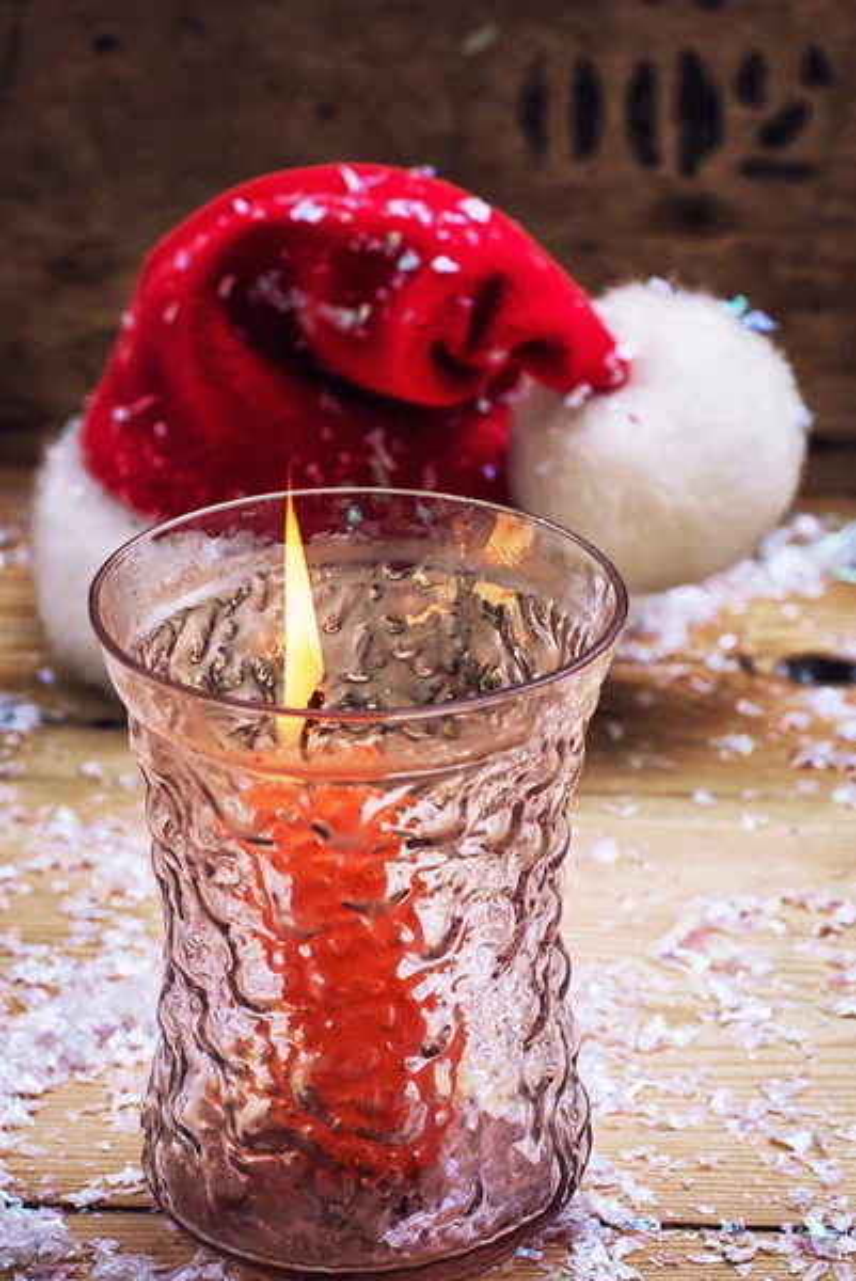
**Question:** I need the width of the red candle near <349, 985>. Tell me briefly.
**Answer:** 28mm wide.

**Question:** is the white pom pom near <669, 443> thinner than 31mm across
Return a boolean.
**Answer:** false

**Question:** What's the overall length of the red candle near <349, 985>? Tell me briefly.
**Answer:** Looks like 68mm.

**Question:** Work out how long the glass rim near <387, 712> is. Tell me briefly.
**Answer:** Approximately 92mm.

**Question:** Depth reading at the red candle near <349, 985>? Tell me briefly.
**Answer:** The depth is 470mm.

